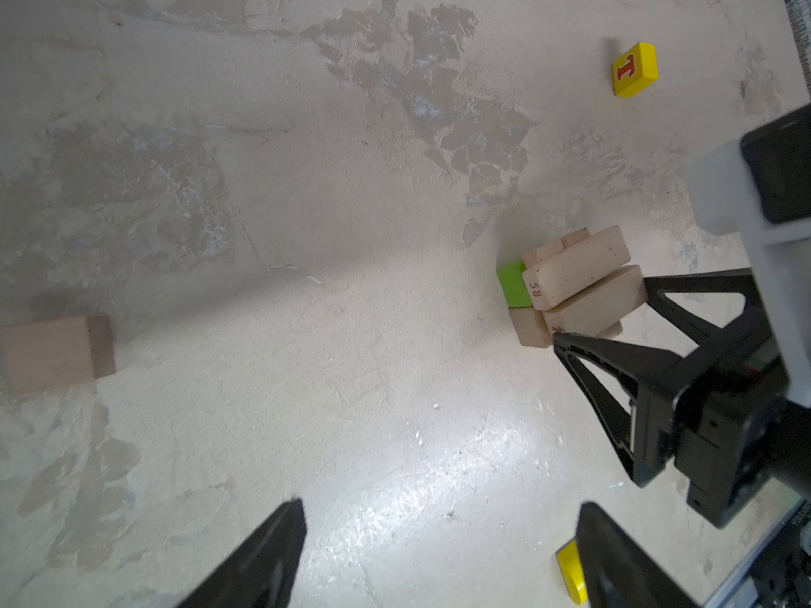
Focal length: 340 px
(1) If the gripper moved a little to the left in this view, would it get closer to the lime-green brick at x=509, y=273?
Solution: no
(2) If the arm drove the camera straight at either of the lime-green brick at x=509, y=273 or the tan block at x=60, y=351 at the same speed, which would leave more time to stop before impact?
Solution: the lime-green brick
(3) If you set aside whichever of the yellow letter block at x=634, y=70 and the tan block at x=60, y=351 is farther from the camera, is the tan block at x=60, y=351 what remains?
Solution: yes
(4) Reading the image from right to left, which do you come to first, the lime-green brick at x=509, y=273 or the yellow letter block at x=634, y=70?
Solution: the yellow letter block
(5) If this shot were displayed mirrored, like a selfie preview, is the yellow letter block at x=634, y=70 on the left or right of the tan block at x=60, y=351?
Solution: left
